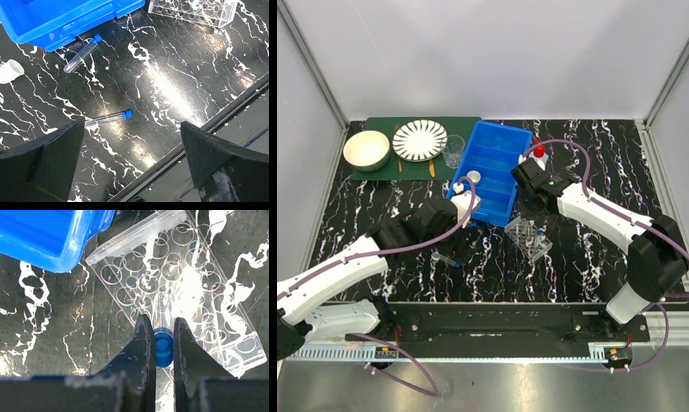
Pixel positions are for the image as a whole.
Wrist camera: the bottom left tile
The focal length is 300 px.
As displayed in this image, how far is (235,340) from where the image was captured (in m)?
0.252

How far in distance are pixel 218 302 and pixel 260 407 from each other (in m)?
0.216

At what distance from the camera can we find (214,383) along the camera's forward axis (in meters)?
0.040

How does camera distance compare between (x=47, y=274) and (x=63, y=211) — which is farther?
(x=47, y=274)

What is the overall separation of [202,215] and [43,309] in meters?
0.157

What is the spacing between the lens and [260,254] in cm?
21.7

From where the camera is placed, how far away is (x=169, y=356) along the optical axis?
13.0 cm

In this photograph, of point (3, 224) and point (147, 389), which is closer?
point (147, 389)

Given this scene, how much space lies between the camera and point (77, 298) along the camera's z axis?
26.1cm

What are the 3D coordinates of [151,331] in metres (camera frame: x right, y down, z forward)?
(0.007, 0.008, 0.123)

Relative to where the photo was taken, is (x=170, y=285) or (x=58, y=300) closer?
(x=170, y=285)

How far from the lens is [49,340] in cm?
28.6

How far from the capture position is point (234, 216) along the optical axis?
0.682ft

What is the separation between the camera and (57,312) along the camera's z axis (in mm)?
271

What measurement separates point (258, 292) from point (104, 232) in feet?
0.427

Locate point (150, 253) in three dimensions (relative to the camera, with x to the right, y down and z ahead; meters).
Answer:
(0.013, -0.045, 0.231)

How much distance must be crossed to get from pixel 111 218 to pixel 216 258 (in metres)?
0.085
